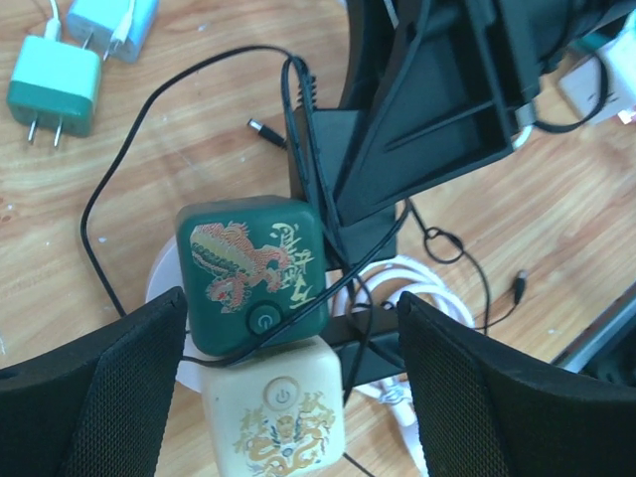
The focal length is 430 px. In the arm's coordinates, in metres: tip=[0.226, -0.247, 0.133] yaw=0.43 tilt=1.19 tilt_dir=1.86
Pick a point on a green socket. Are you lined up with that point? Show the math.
Green socket: pixel (250, 273)
Spot straight below the gripper: (278, 301)
Offset right in the image ~ -0.011 m
Offset up in the image ~ 0.009 m
Image right, in the arm's axes = (cos(yaw), sin(yaw)) = (cos(0.43), sin(0.43)) = (0.909, 0.417)
Image up, in the arm's axes = (-sin(yaw), cos(yaw)) = (-0.417, 0.909)
Move = offset right * image right + offset up * image up = -0.011 * (0.909, 0.417) + 0.009 * (-0.417, 0.909) = (-0.014, 0.004) m
New position = tip + move = (0.226, -0.247) + (-0.014, 0.004) = (0.212, -0.243) m
Distance to move = sqrt((-0.014)**2 + 0.004**2) = 0.015 m
Lined up (within 0.02 m)? 0.015 < 0.02, so yes
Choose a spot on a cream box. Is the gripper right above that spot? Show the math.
Cream box: pixel (275, 418)
Spot straight below the gripper: (278, 301)
Offset right in the image ~ 0.006 m
Offset up in the image ~ -0.044 m
Image right, in the arm's axes = (cos(yaw), sin(yaw)) = (cos(0.43), sin(0.43)) = (0.909, 0.417)
Image up, in the arm's axes = (-sin(yaw), cos(yaw)) = (-0.417, 0.909)
Move = offset right * image right + offset up * image up = 0.006 * (0.909, 0.417) + (-0.044) * (-0.417, 0.909) = (0.024, -0.037) m
New position = tip + move = (0.226, -0.247) + (0.024, -0.037) = (0.250, -0.284) m
Distance to move = sqrt(0.024**2 + (-0.037)**2) = 0.044 m
Lined up (within 0.02 m)? 0.044 >= 0.02, so no
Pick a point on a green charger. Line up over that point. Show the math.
Green charger: pixel (55, 88)
Spot straight below the gripper: (278, 301)
Offset right in the image ~ -0.107 m
Offset up in the image ~ 0.119 m
Image right, in the arm's axes = (cos(yaw), sin(yaw)) = (cos(0.43), sin(0.43)) = (0.909, 0.417)
Image up, in the arm's axes = (-sin(yaw), cos(yaw)) = (-0.417, 0.909)
Move = offset right * image right + offset up * image up = -0.107 * (0.909, 0.417) + 0.119 * (-0.417, 0.909) = (-0.147, 0.064) m
New position = tip + move = (0.226, -0.247) + (-0.147, 0.064) = (0.079, -0.183) m
Distance to move = sqrt((-0.147)**2 + 0.064**2) = 0.160 m
Lined up already (within 0.02 m)? 0.160 >= 0.02, so no
